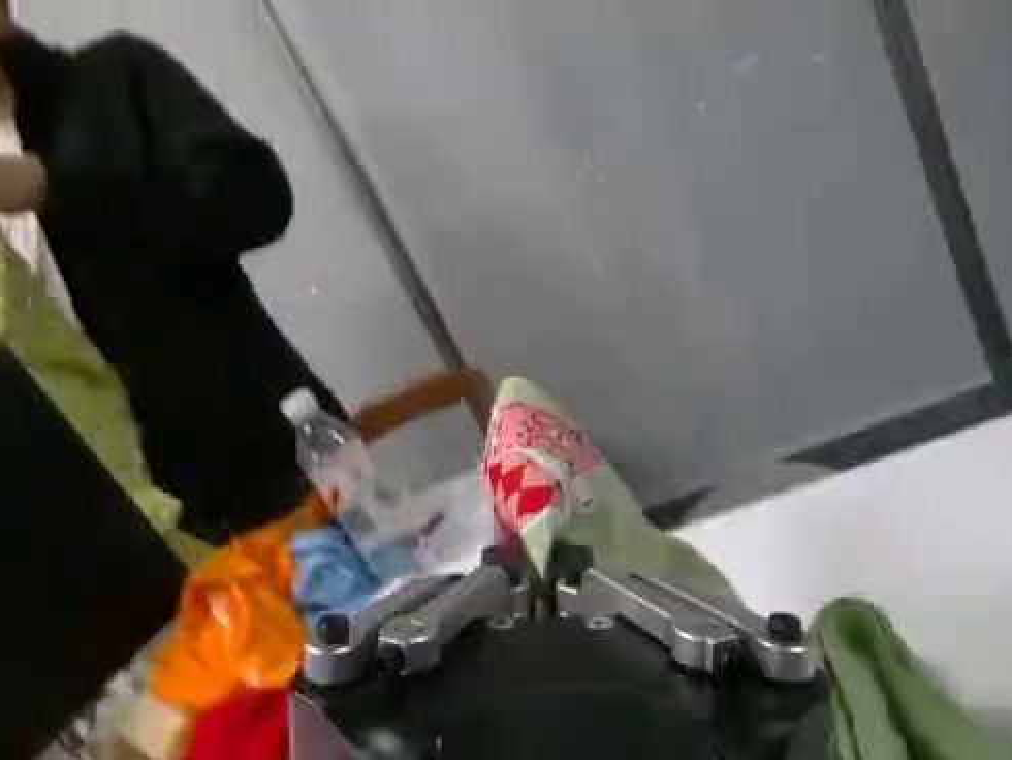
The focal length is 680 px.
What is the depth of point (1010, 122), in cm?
148.9
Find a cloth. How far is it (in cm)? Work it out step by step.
Position in the image: (234, 645)
Opposite edges: (183, 589), (297, 612)
Size in the image = sqrt((297 - 183)^2 + (612 - 589)^2) = 116 px
True size: about 10.7 cm
Distance = focal length * true size / size in the image = 680 * 10.7 / 116 = 62.7 cm
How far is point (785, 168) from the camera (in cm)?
159.5
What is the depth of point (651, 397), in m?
1.845
